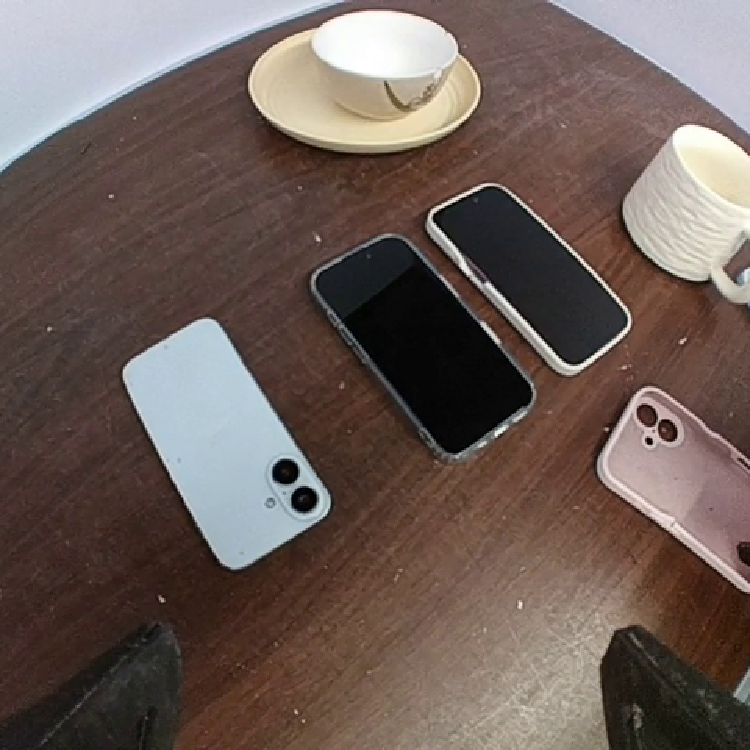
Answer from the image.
[request] The white mug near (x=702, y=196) is fixed in place; which horizontal direction should the phone case near (x=219, y=436) be shifted to reach it?
[reply] right
[request] With respect to the image's vertical axis, is the phone case near (x=219, y=436) displaced down or up from the white mug?
[reply] down
